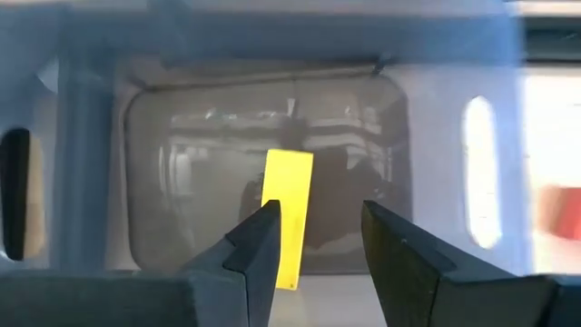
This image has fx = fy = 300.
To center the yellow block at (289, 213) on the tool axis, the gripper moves 12 millimetres to the left and 24 millimetres down.
